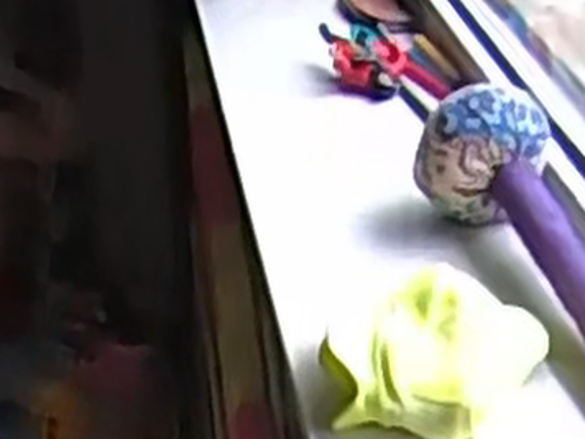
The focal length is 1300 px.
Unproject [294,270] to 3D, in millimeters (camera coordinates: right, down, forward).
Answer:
(2, 58, 1498)

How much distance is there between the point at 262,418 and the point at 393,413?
92.0cm

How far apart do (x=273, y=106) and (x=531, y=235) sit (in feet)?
2.109

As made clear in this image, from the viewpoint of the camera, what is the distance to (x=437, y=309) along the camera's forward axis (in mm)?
686

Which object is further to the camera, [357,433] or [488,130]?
[488,130]

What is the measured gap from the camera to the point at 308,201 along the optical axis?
1.442 m

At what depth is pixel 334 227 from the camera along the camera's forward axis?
1.456 m

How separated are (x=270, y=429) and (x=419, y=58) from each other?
2.113 ft

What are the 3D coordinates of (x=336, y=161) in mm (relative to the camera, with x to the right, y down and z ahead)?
(45, -60, 1395)

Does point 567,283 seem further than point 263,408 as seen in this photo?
No

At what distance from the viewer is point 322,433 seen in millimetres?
666

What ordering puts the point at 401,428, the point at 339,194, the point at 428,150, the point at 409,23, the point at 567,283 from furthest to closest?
the point at 339,194
the point at 409,23
the point at 428,150
the point at 567,283
the point at 401,428

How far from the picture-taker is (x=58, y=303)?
2.250 m

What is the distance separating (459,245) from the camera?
2.737 ft

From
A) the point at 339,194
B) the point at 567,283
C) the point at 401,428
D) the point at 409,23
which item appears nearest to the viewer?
the point at 401,428

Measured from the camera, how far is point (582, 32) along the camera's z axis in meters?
1.049

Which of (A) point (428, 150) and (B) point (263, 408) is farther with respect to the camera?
(B) point (263, 408)

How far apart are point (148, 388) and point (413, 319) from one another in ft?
4.586

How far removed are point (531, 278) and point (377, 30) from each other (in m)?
0.321

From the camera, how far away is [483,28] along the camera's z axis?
107.5cm

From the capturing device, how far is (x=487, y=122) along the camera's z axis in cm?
79.6

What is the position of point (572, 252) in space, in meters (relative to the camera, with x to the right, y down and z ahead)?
(0.151, 0.018, 0.730)

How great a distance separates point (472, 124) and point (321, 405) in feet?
0.713
